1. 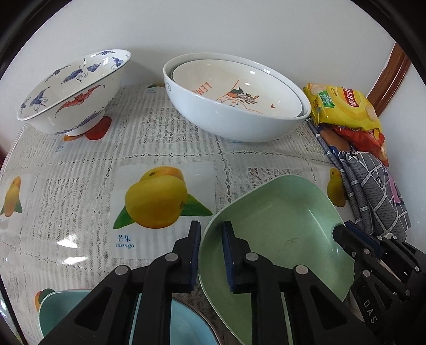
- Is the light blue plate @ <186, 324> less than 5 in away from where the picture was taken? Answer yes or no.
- yes
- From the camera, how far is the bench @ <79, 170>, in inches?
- 5.6 in
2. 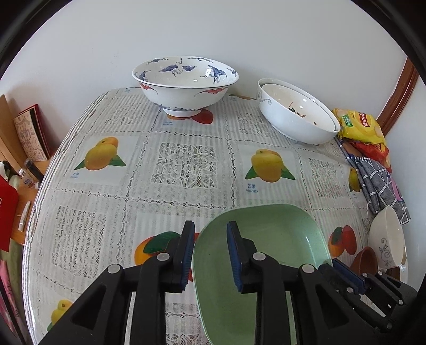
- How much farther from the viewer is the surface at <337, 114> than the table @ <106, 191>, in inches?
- 6.1 in
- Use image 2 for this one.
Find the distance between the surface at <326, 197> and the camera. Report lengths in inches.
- 8.8 in
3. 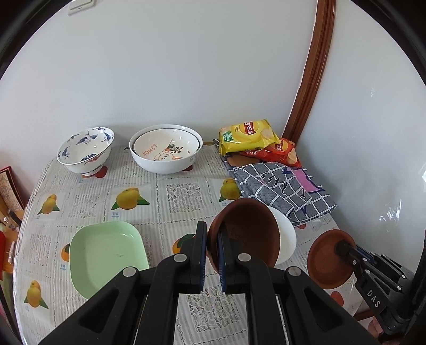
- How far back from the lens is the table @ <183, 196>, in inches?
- 14.7 in
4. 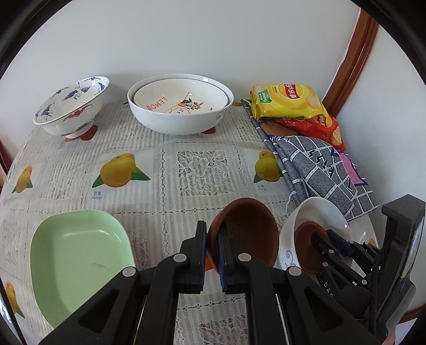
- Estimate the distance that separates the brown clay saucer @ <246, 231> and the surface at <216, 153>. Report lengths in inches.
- 6.3 in
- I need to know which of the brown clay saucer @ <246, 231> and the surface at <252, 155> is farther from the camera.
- the surface at <252, 155>
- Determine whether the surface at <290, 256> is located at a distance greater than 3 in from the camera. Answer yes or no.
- yes
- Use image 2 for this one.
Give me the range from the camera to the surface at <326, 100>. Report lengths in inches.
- 14.1 in
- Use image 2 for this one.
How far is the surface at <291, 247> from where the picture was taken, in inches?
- 6.1 in
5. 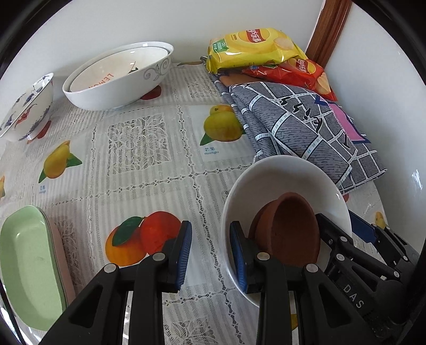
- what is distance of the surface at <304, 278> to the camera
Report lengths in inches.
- 2.4 in
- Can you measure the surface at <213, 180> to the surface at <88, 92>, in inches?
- 7.7 in
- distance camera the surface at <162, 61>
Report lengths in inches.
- 6.6 in
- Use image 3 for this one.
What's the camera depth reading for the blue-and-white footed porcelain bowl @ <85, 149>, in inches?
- 15.4 in
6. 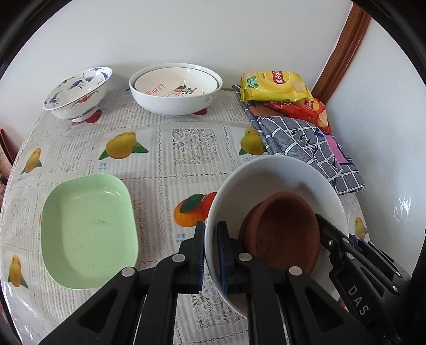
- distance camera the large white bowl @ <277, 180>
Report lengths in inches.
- 5.1 in
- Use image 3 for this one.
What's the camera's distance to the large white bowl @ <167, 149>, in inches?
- 18.7 in
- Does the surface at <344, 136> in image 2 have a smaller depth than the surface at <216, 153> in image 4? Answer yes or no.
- no
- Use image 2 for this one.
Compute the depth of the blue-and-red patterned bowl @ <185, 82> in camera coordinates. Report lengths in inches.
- 11.7 in
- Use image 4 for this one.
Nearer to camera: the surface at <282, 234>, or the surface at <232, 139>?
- the surface at <282, 234>
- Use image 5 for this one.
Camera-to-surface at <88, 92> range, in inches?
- 5.4 in
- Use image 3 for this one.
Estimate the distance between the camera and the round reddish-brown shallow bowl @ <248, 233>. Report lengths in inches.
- 5.3 in
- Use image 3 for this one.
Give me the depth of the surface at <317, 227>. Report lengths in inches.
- 14.4 in
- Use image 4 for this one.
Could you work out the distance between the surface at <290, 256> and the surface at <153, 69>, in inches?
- 17.3 in
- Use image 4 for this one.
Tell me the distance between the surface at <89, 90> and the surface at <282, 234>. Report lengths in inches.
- 18.4 in
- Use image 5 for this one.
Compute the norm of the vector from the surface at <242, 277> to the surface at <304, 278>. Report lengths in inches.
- 1.2 in
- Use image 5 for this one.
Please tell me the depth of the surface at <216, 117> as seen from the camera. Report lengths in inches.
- 8.2 in
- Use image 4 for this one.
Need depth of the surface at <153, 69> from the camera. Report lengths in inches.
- 11.9 in
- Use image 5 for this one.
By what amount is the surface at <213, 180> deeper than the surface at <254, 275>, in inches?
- 4.1 in
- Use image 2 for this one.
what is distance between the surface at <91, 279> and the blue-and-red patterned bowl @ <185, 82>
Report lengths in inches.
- 14.6 in
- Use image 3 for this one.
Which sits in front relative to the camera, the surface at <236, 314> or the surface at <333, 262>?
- the surface at <333, 262>
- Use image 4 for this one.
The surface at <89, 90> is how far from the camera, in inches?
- 10.1 in
